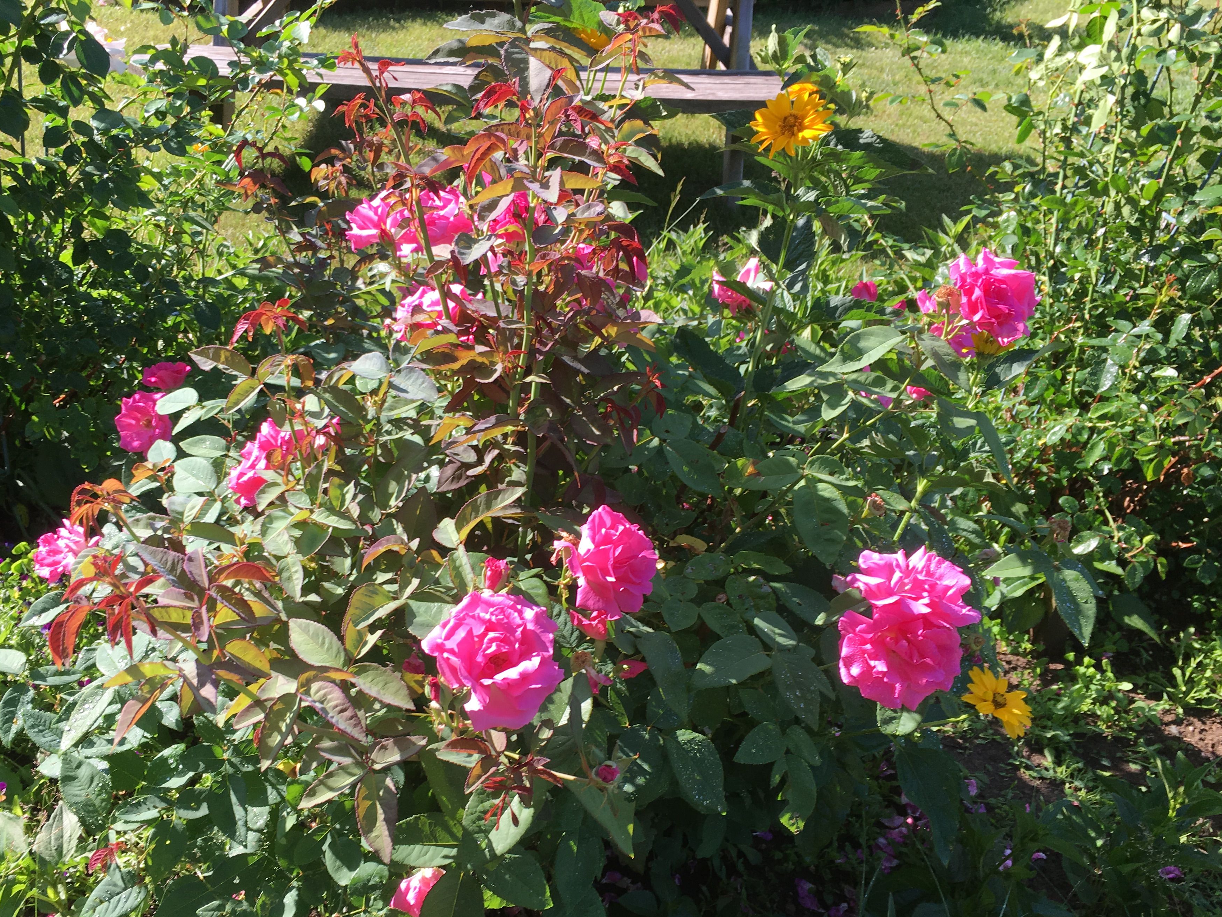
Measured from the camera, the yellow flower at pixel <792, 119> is 3 ft away.
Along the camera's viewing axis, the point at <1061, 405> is 5 ft out.
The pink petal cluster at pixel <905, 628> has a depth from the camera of 3 ft.
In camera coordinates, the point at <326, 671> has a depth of 3 ft.
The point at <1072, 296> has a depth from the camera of 5 ft.
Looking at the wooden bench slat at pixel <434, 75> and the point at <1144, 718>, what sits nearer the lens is the point at <1144, 718>.
